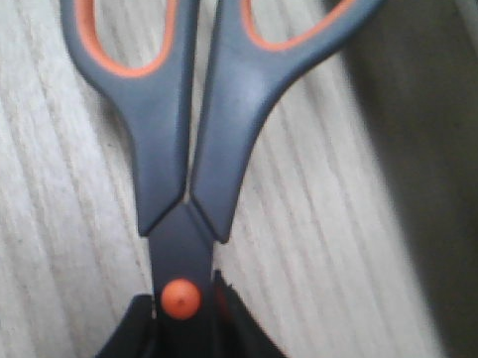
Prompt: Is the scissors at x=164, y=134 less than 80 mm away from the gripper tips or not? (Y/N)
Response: Y.

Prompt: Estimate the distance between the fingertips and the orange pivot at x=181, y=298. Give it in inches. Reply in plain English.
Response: From the end effector fingertips to the orange pivot at x=181, y=298 it is 0.8 in.

